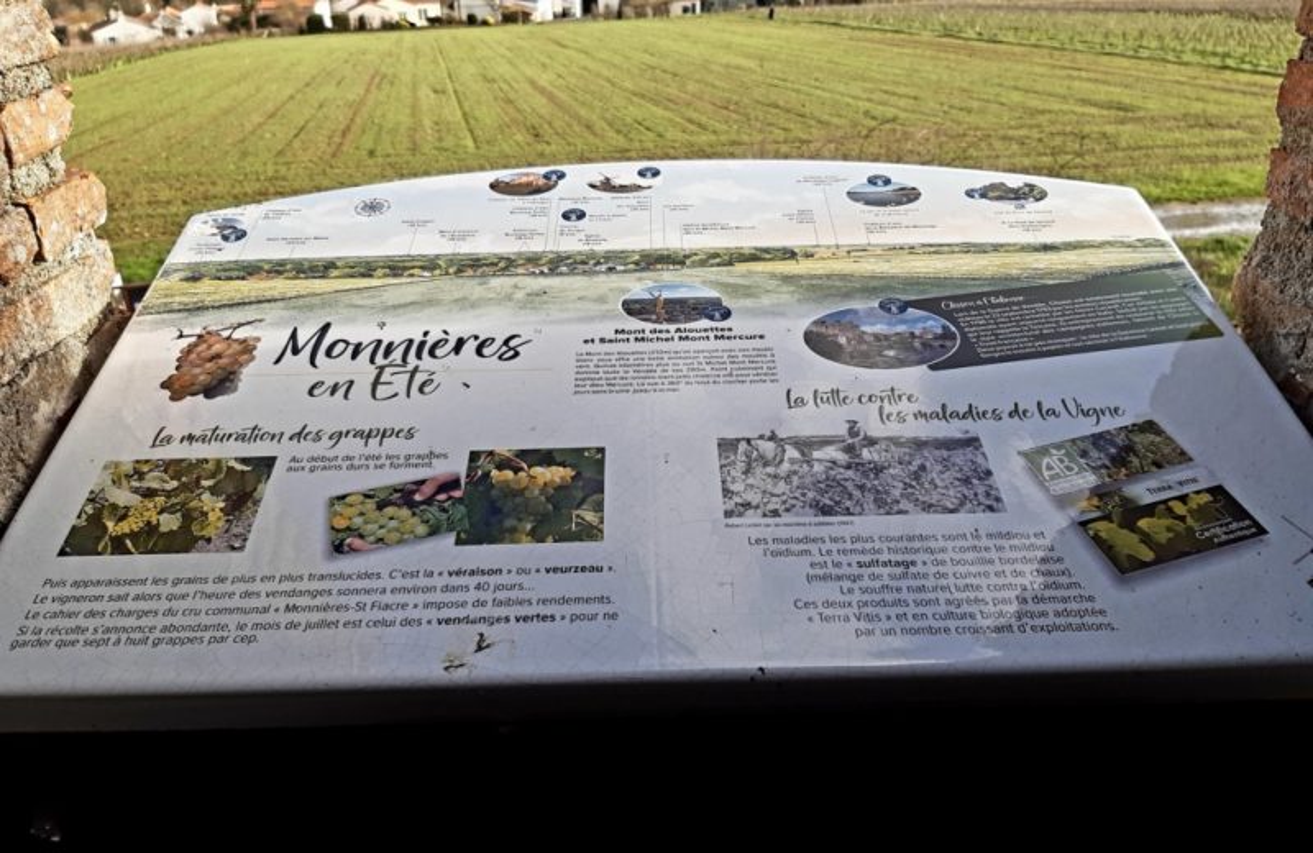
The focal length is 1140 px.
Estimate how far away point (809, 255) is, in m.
1.26
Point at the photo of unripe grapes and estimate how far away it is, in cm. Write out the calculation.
Pixel: (169, 507)
Edges: (69, 529), (263, 489)
Apparent size = sqrt((263 - 69)**2 + (529 - 489)**2) = 198 px
True size ~ 16.5 cm
Distance from the camera = focal length * true size / apparent size = 1140 * 16.5 / 198 = 95.0 cm
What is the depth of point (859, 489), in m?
0.96
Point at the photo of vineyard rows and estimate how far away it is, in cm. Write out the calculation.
Pixel: (855, 476)
Edges: (721, 476), (993, 476)
Apparent size = 993 - 721 = 272 px
True size ~ 23.0 cm
Distance from the camera = focal length * true size / apparent size = 1140 * 23.0 / 272 = 96.4 cm
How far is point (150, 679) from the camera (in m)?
0.83
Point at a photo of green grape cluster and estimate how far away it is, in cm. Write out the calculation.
Pixel: (534, 496)
Edges: (466, 504), (603, 489)
Apparent size = sqrt((603 - 466)**2 + (504 - 489)**2) = 138 px
True size ~ 11.4 cm
Distance from the camera = focal length * true size / apparent size = 1140 * 11.4 / 138 = 94.2 cm
